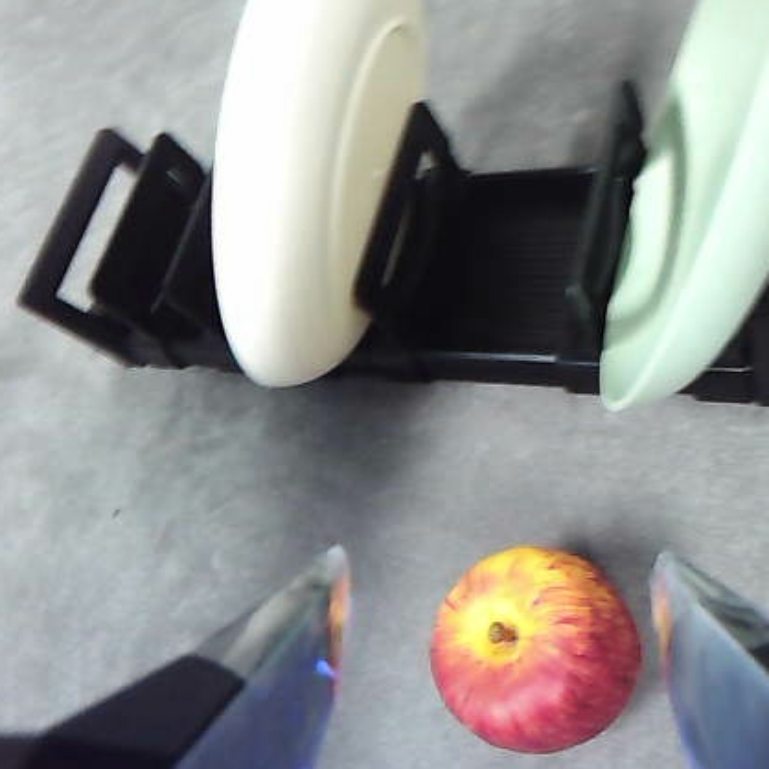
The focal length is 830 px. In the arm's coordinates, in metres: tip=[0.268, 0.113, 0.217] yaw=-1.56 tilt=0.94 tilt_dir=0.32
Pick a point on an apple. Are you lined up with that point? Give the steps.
Apple: at (536, 642)
Where the gripper would land, going straight down: (712, 748)
Error right in the picture ≈ -0.045 m
Error up in the picture ≈ 0.025 m
Picture right, in the arm's axes = (cos(yaw), sin(yaw)) = (cos(-1.56), sin(-1.56)) = (0.011, -1.000)
Picture up, in the arm's axes = (-sin(yaw), cos(yaw)) = (1.000, 0.011)
Move = error right × picture right + error up × picture up = -0.045 × (0.011, -1.000) + 0.025 × (1.000, 0.011) = (0.025, 0.045) m
Target = tip + move = (0.268, 0.113) + (0.025, 0.045) = (0.293, 0.158) m
Distance to move = √(0.025² + 0.045²) = 0.051 m
Lined up (within 0.02 m)? 0.051 ≥ 0.02, so no
